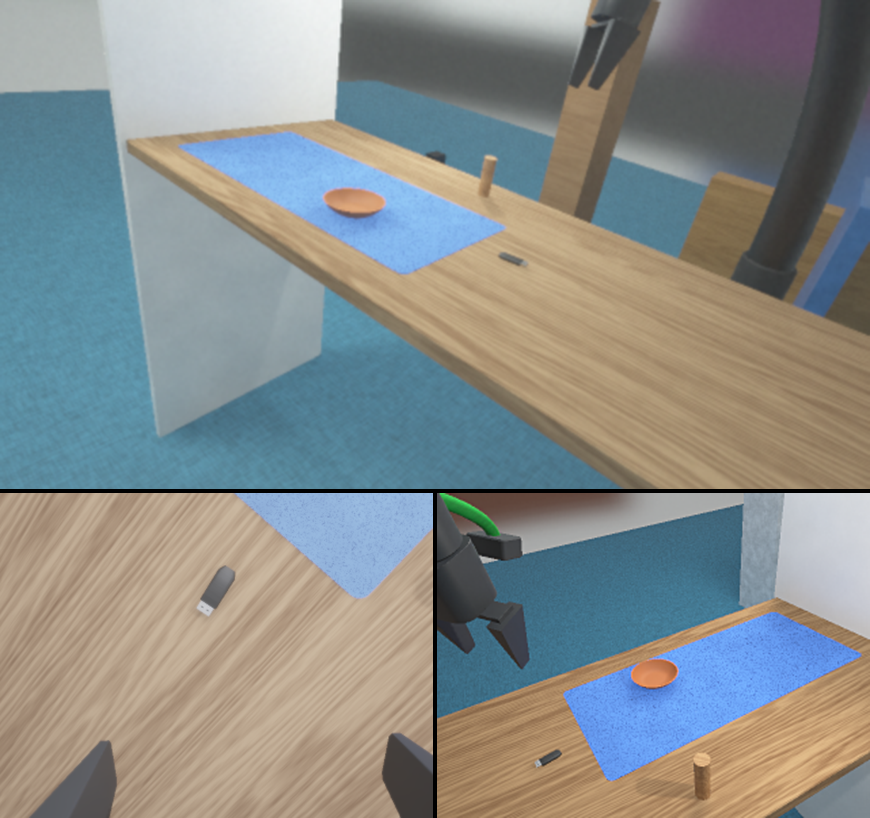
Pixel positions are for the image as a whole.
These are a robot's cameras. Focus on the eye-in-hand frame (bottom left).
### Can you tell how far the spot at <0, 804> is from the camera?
44.5 cm from the camera.

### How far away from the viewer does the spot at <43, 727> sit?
Roughly 42.3 cm.

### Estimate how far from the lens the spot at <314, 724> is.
Close to 38.5 cm.

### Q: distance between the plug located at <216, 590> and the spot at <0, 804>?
34.6 cm or so.

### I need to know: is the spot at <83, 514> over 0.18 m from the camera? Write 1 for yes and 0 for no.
1

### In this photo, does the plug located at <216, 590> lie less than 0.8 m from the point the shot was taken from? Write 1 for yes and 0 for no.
1

